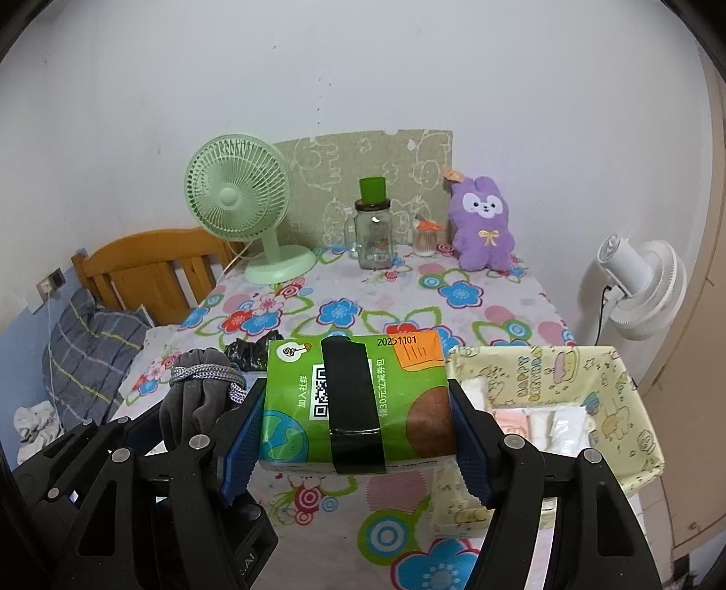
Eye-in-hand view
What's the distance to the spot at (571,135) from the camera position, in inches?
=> about 20 inches
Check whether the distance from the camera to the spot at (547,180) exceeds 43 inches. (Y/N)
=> N
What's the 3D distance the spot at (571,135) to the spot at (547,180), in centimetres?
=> about 15 centimetres
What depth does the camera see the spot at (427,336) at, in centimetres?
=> about 11 centimetres
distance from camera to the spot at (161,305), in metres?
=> about 0.88 metres
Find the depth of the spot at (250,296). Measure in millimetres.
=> about 563 millimetres
